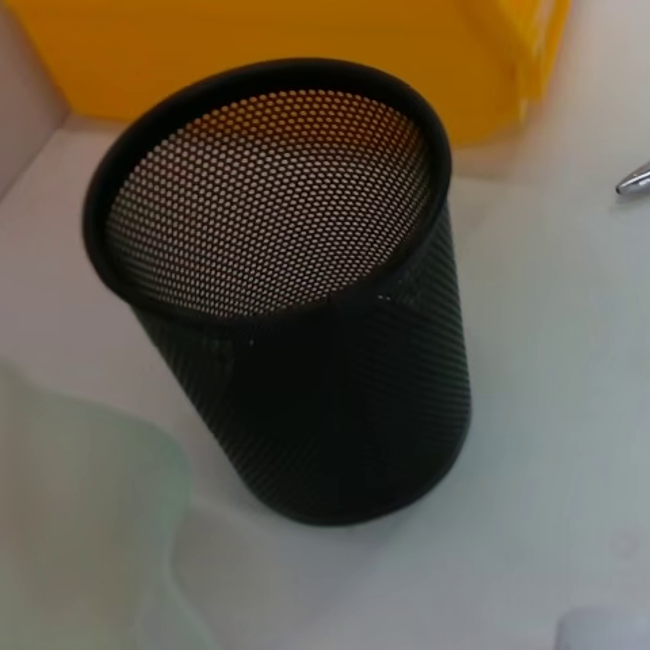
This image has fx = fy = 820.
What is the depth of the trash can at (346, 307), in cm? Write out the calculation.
Physical span ≈ 12.5 cm
Opposite edges: (191, 87), (454, 460)
Apparent span = √((454 − 191)² + (460 − 87)²) = 456 px
Distance = focal length × physical span / apparent span = 820 × 12.5 / 456 = 22.5 cm
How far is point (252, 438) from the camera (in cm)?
20.1
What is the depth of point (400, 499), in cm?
23.5
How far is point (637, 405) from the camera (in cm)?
25.2
